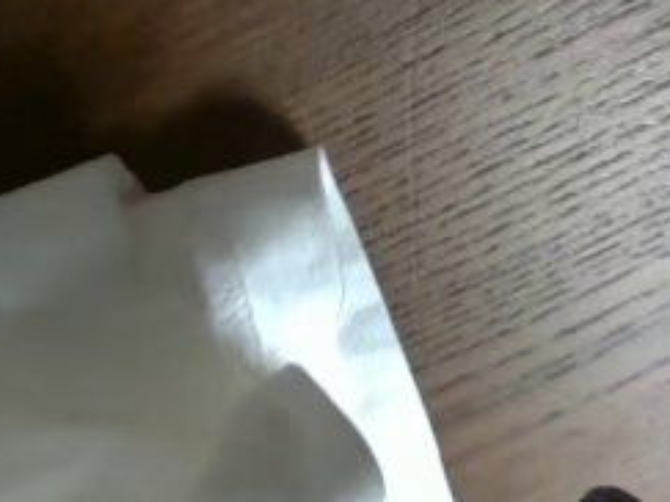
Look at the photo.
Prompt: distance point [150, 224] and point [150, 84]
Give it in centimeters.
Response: 2.1

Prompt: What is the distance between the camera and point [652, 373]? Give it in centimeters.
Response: 17.7

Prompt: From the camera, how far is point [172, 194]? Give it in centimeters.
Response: 12.9

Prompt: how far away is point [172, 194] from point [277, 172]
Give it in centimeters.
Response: 1.6

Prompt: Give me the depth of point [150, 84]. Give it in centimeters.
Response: 12.0

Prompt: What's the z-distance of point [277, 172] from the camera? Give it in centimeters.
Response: 13.0

